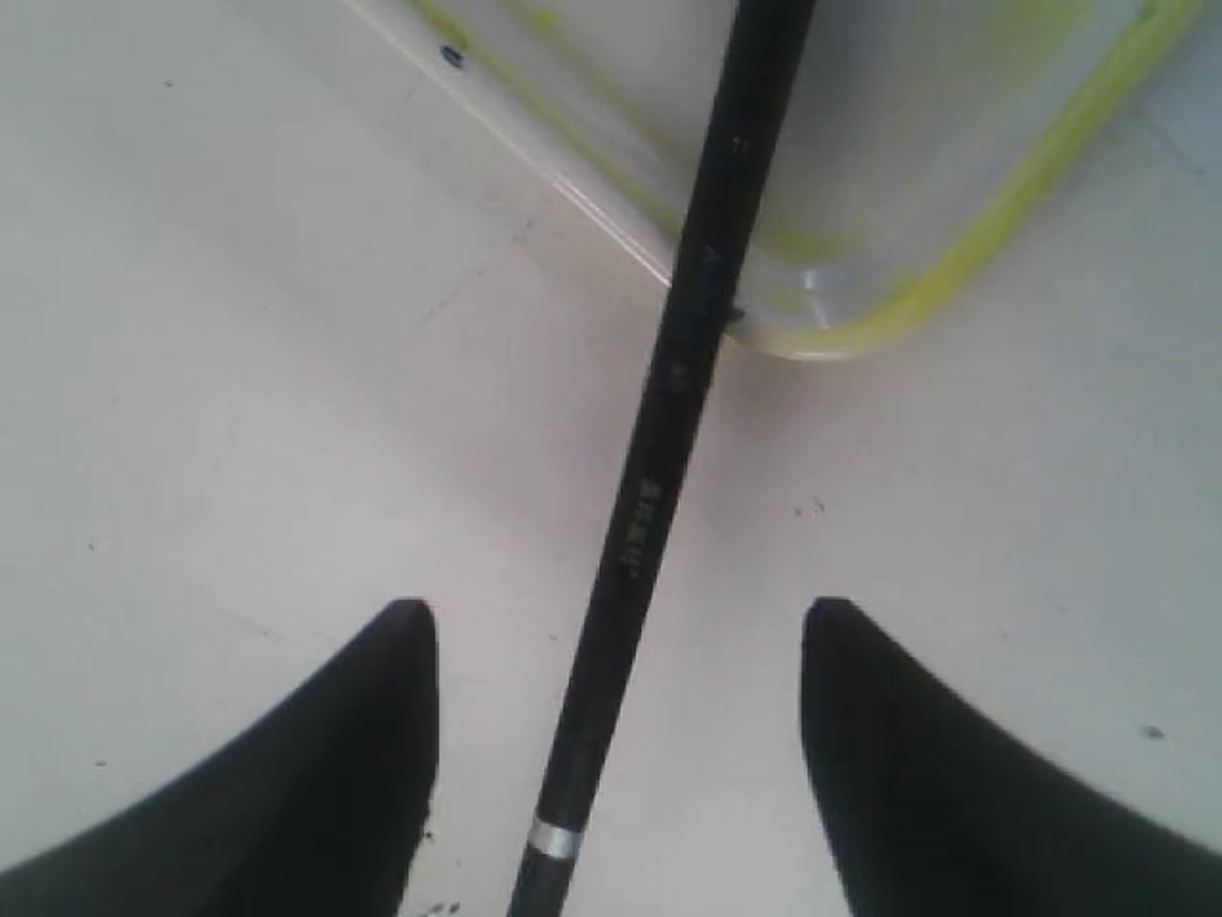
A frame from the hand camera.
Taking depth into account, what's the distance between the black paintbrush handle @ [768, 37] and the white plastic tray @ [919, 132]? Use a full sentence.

The distance separating the black paintbrush handle @ [768, 37] and the white plastic tray @ [919, 132] is roughly 3.7 cm.

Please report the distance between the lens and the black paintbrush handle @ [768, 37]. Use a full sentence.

Measured from the camera, the black paintbrush handle @ [768, 37] is 16.2 cm away.

